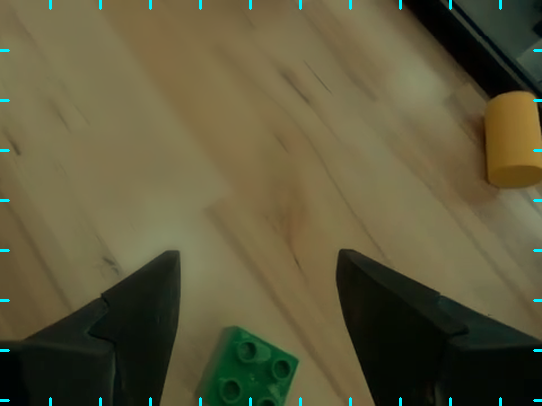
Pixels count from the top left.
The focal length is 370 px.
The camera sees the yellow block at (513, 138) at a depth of 0.236 m.
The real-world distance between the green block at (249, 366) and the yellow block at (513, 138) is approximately 0.226 m.
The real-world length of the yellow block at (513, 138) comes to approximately 0.067 m.
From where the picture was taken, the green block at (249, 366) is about 0.151 m away.
